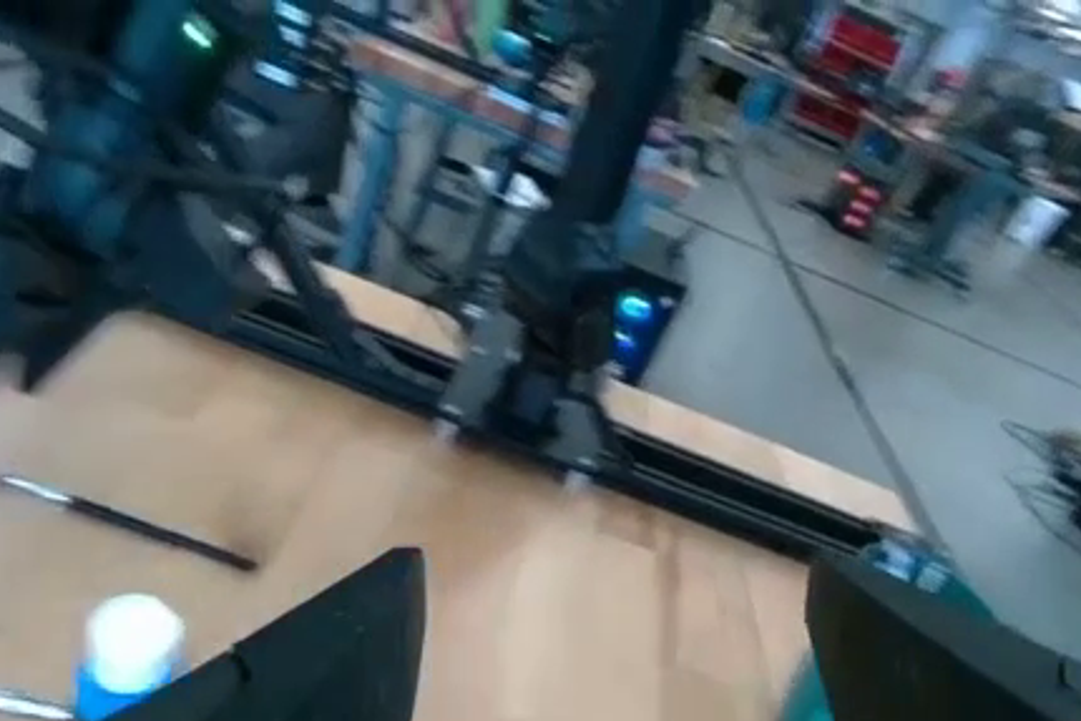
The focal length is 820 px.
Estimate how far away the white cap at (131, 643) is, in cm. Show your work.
Actual size: about 3.0 cm
Opposite edges: (86, 643), (182, 643)
Size in the image = 182 - 86 = 96 px
Depth = focal length * actual size / size in the image = 820 * 3.0 / 96 = 25.6 cm
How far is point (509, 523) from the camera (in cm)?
56.0
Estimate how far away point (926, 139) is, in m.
5.530
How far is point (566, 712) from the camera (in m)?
0.444
